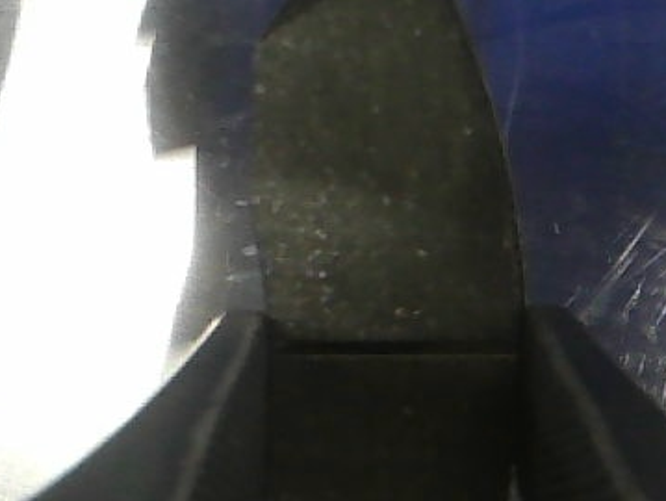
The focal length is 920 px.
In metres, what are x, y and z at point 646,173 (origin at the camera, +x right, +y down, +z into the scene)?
(0.129, -0.032, 0.373)

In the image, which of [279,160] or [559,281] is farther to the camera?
[559,281]

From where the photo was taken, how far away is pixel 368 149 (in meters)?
0.12

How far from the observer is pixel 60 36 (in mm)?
499

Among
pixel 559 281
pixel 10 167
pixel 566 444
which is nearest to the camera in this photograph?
pixel 566 444

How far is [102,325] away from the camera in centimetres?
36.6

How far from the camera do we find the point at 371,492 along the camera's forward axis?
0.416ft

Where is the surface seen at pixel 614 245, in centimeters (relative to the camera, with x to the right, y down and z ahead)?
(10.9, -0.2, 35.3)

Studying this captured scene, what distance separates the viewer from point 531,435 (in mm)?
111

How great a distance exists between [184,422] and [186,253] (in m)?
0.30

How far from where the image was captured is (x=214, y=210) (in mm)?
396

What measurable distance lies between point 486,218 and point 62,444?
0.835 feet

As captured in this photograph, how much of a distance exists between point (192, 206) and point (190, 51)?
11.3cm

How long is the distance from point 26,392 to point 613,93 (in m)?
0.27

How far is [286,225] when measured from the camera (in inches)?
4.68

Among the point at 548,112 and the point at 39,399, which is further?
the point at 548,112

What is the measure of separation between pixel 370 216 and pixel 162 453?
1.71 inches

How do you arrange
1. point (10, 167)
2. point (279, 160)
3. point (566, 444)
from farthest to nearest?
point (10, 167)
point (279, 160)
point (566, 444)

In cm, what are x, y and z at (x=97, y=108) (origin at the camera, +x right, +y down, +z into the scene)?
(-11.5, -7.0, 45.4)

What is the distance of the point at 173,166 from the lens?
41.9 cm

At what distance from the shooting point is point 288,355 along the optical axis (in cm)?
12.1

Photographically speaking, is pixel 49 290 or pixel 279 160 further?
pixel 49 290

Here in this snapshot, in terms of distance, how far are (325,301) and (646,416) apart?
4.4 cm
